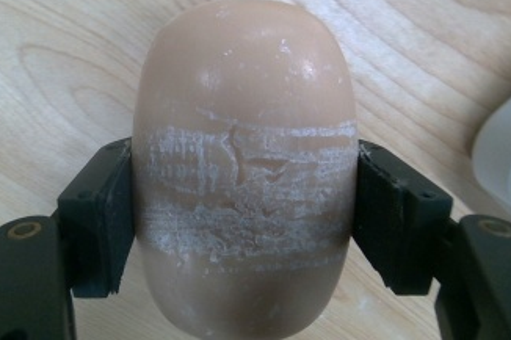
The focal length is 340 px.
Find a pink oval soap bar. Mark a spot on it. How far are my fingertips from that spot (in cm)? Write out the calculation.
Where the fingertips would meet: pixel (247, 171), depth ≈ 11.2 cm
Pink oval soap bar: pixel (245, 146), depth ≈ 6.6 cm
Forward = object depth - fingertip depth = 6.6 - 11.2 = -4.6 cm
Right of the fingertips ≈ -0.4 cm
Down from the fingertips ≈ -0.8 cm
Straight-line distance = √(forward² + right² + down²) = √((-4.6)² + (-0.4)² + (-0.8)²) = 4.7 cm
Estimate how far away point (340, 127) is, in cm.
7.0
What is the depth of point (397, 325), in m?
0.170
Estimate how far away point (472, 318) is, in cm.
6.0
